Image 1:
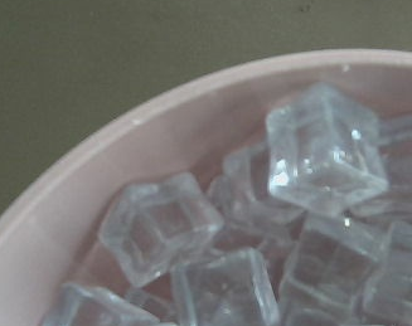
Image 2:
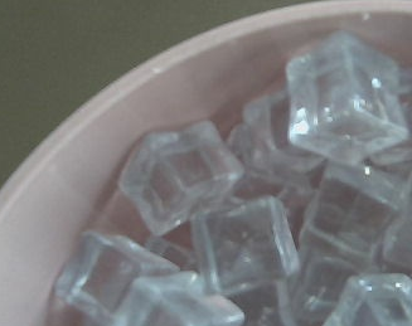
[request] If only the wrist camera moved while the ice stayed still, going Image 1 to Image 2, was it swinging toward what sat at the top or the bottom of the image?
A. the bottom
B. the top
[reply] A.
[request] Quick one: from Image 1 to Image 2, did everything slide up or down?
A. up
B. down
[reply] A.
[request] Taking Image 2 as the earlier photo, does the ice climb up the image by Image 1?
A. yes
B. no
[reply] B.
